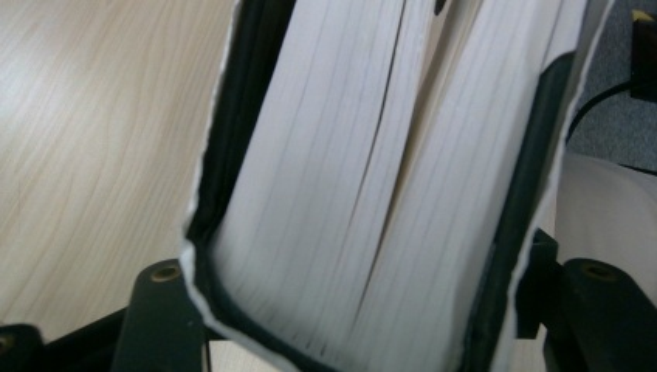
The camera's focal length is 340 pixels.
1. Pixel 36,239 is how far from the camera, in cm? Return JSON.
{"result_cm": 25.4}
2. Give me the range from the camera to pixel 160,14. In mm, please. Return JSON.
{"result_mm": 322}
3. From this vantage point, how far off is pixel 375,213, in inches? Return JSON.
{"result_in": 2.8}
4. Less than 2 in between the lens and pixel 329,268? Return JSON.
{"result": false}
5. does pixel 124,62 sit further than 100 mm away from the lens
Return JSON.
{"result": true}
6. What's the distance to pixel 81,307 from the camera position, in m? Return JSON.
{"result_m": 0.239}
